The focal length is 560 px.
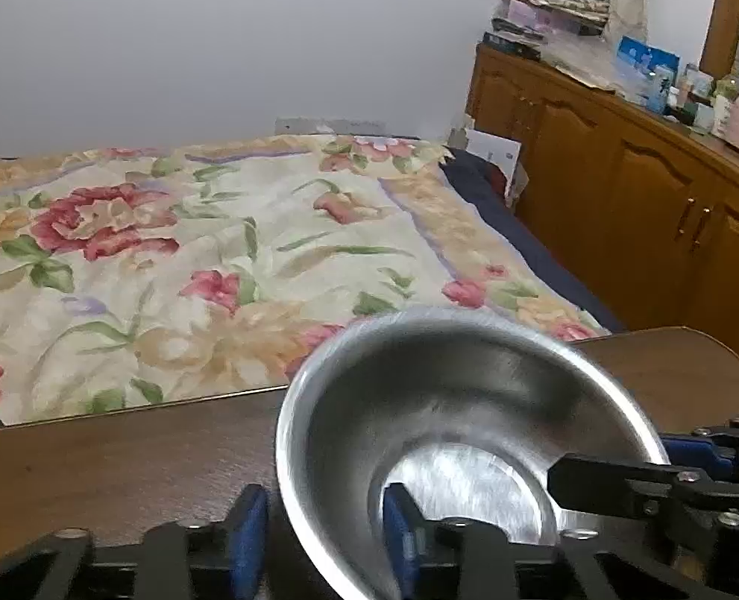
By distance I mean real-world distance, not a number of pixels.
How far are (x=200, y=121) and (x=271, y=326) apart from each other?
132.4cm

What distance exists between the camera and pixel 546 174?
5.624 feet

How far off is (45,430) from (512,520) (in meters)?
0.172

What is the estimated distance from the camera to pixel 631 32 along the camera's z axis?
162.0 cm

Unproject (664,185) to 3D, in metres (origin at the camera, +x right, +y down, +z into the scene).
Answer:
(0.747, -0.311, 1.256)

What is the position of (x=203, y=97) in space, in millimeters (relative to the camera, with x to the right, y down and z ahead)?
(-536, -691, 1719)

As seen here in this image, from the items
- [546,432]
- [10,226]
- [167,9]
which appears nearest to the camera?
[546,432]

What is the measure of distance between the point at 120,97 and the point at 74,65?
0.197 m

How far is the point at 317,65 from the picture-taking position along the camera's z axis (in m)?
1.809

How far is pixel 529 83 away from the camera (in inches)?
68.34

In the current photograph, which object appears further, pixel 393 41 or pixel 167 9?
pixel 393 41

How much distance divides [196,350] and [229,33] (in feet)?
4.583

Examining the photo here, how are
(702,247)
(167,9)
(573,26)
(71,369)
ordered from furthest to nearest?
(573,26) > (167,9) > (702,247) > (71,369)

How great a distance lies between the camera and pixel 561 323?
782mm

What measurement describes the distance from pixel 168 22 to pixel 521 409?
176.1 cm

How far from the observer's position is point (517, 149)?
1.820 metres

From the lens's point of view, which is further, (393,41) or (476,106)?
(476,106)

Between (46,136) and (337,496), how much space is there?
1838mm

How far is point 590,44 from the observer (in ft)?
5.403

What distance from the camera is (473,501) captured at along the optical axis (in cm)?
18.1

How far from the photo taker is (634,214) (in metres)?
1.369

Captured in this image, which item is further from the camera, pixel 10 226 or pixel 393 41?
pixel 393 41

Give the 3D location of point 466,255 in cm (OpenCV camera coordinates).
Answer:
(15.9, -7.5, 90.8)
